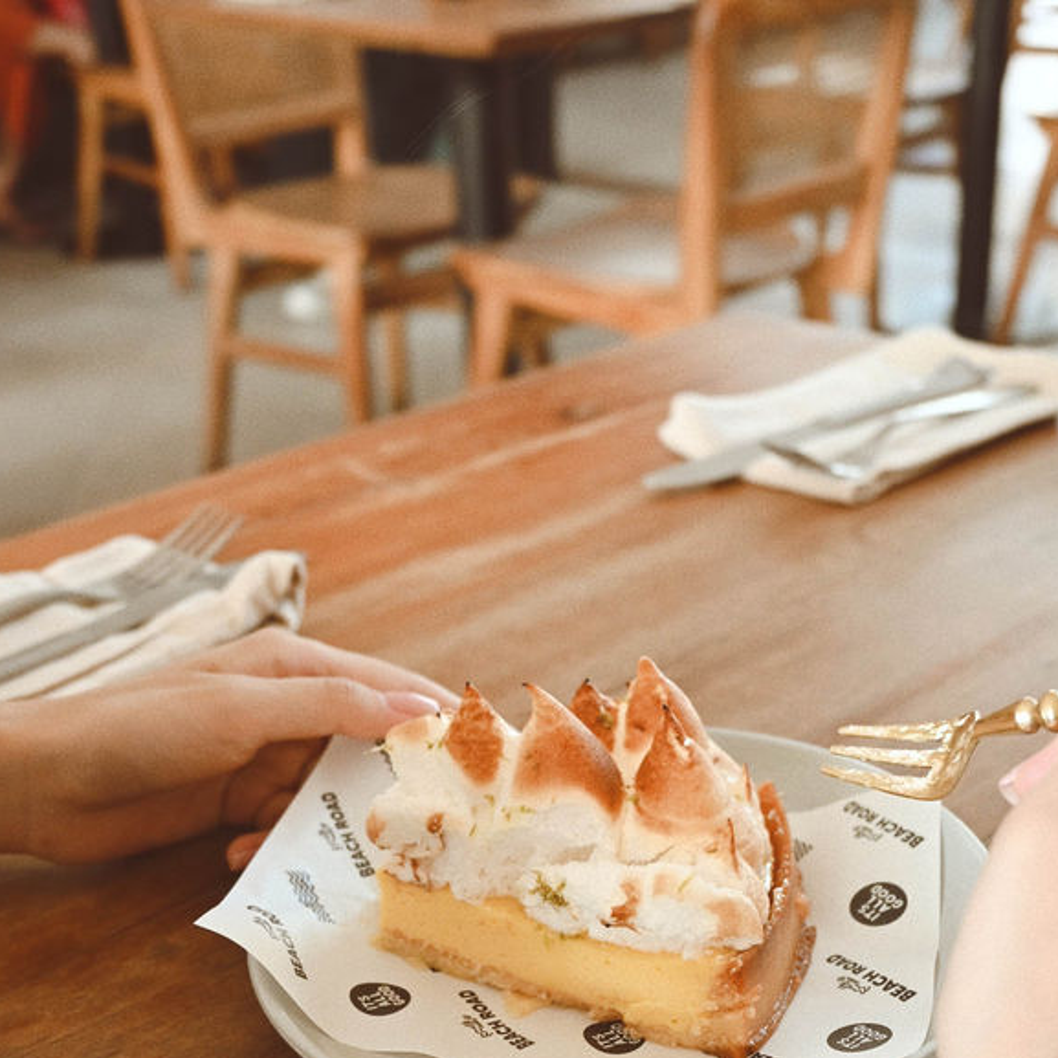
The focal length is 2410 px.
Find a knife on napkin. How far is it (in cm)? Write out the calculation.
Pixel: (815, 428)
Edges: (646, 486), (987, 369)
Size in pixels = sqrt((987 - 646)^2 + (486 - 369)^2) = 361 px
Real size: about 16.4 cm
Depth = focal length * real size / size in pixels = 2410 * 16.4 / 361 = 109.5 cm
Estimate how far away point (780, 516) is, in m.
1.049
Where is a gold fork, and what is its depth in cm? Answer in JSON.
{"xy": [947, 743], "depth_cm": 69.8}
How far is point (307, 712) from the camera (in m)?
0.805
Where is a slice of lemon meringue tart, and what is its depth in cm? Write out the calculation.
Pixel: (595, 864)
Edges: (396, 780), (807, 956)
Size in pixels = sqrt((807 - 396)^2 + (956 - 780)^2) = 447 px
Real size: about 13.1 cm
Depth = focal length * real size / size in pixels = 2410 * 13.1 / 447 = 70.6 cm
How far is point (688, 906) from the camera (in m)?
0.682
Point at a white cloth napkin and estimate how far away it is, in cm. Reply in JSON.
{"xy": [864, 385], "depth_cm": 116.4}
